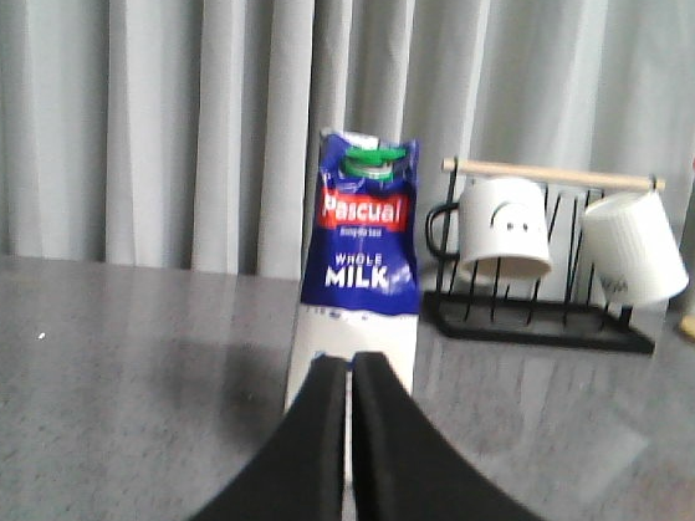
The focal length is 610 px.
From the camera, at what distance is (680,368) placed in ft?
2.040

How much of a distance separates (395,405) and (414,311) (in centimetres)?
25.1

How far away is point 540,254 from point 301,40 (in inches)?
14.93

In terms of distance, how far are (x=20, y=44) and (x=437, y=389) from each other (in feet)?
1.964

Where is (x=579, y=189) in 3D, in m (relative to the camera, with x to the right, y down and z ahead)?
(0.262, -0.080, 0.684)

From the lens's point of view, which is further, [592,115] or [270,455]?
[592,115]

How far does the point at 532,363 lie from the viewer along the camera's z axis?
0.592 metres

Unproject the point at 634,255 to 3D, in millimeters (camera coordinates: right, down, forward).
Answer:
(286, -5, 604)

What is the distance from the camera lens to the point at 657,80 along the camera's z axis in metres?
0.774

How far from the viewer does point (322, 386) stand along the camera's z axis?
0.343 feet

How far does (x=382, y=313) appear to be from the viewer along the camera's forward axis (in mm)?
341

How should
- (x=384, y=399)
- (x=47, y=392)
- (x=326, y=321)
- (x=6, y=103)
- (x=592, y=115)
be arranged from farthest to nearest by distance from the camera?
1. (x=592, y=115)
2. (x=6, y=103)
3. (x=47, y=392)
4. (x=326, y=321)
5. (x=384, y=399)

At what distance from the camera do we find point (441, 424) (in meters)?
0.452

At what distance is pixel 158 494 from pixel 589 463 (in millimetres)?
282

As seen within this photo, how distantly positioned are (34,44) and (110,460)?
1.768 feet

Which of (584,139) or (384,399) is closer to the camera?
(384,399)

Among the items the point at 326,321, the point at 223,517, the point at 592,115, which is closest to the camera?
the point at 223,517

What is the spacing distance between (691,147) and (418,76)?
1.201 ft

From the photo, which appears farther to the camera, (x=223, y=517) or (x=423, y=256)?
(x=423, y=256)

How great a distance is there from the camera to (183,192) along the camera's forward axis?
78.7 centimetres

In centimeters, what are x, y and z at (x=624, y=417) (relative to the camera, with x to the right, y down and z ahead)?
(22.6, 12.7, 49.9)

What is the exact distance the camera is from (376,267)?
1.116ft

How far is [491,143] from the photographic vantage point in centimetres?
79.7
